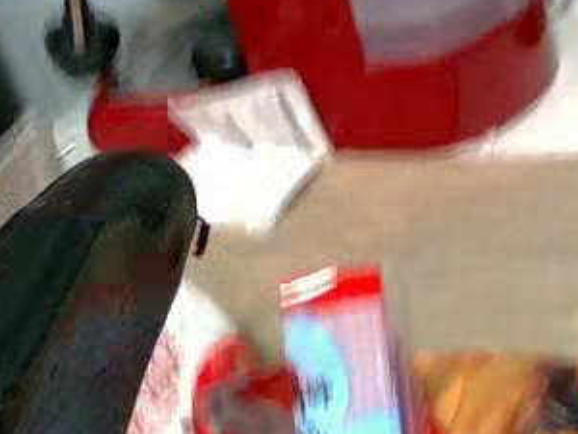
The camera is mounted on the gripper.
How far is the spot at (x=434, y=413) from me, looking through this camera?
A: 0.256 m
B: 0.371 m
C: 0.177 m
C
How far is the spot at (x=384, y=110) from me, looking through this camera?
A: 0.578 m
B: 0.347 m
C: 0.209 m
B
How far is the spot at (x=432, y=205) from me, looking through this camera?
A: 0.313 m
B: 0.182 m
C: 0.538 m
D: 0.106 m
A
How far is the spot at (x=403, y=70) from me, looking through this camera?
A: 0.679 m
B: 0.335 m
B
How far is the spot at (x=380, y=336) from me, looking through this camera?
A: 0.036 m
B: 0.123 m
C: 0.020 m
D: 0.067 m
B
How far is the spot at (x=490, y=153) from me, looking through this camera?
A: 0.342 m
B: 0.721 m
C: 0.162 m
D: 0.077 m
A
